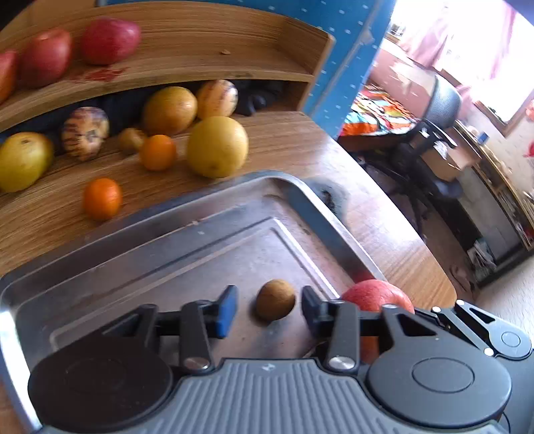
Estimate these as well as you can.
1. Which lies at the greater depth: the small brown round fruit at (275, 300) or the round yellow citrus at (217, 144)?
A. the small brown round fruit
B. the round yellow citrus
B.
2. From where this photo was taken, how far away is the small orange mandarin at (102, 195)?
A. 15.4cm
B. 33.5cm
A.
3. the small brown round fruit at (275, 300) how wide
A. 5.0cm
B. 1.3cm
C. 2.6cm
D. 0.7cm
C.
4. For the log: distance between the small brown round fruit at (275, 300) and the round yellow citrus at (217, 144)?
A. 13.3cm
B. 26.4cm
A.
